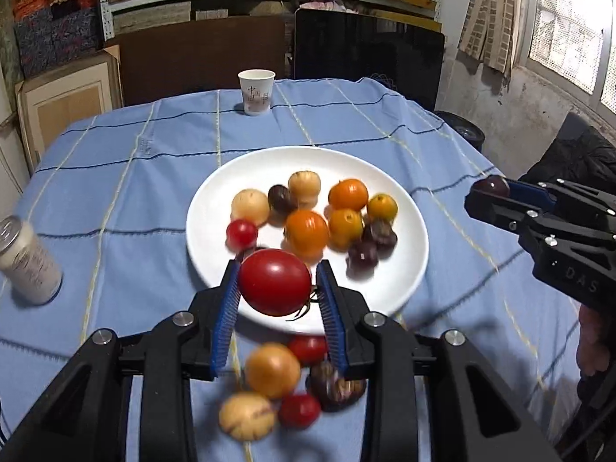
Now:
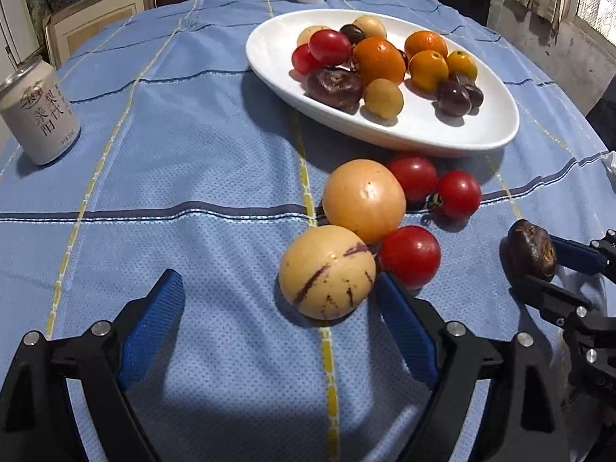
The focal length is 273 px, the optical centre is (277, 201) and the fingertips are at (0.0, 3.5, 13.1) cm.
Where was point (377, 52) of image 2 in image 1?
[304, 227]
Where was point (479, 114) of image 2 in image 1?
[392, 257]
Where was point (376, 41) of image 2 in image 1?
[304, 216]
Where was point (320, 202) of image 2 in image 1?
[244, 368]
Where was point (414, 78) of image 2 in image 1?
[333, 237]
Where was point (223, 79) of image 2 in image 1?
[172, 240]
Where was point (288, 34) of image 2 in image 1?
[226, 191]
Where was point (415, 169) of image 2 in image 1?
[311, 346]
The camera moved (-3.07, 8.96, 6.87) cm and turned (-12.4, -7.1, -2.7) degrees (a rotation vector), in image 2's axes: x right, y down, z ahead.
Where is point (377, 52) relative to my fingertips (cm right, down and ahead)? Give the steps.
In image 1: (304, 227)
Lens distortion: too large to triangulate
Depth ≈ 17.3 cm
Right of the camera ≈ 7.5 cm
Down from the camera ≈ -11.2 cm
Offset = (right, down, depth) - fingertips = (7.5, -11.2, 17.3) - (0.0, 3.5, 13.1) = (7.5, -14.7, 4.2) cm
Would closing now pinch that exact spot? no
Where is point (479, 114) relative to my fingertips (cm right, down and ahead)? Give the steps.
In image 1: (392, 257)
Lens distortion: too large to triangulate
Depth ≈ 19.2 cm
Right of the camera ≈ 18.7 cm
Down from the camera ≈ -8.1 cm
Offset = (right, down, depth) - fingertips = (18.7, -8.1, 19.2) - (0.0, 3.5, 13.1) = (18.7, -11.6, 6.1) cm
Would closing now pinch that exact spot? no
